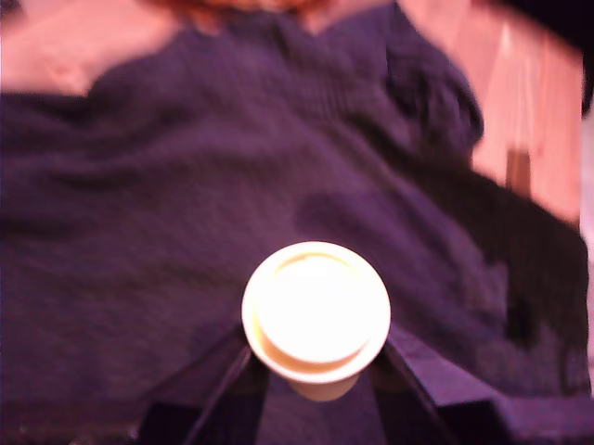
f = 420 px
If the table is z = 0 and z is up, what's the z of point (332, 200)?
2.2 cm.
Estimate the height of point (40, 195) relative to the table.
2.1 cm.
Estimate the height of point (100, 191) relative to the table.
2.0 cm.
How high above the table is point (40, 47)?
0.0 cm.
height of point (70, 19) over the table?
0.0 cm.
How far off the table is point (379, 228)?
1.9 cm.
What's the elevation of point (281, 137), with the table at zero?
3.6 cm.
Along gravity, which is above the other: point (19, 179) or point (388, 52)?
Point (388, 52).
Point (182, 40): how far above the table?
4.7 cm.
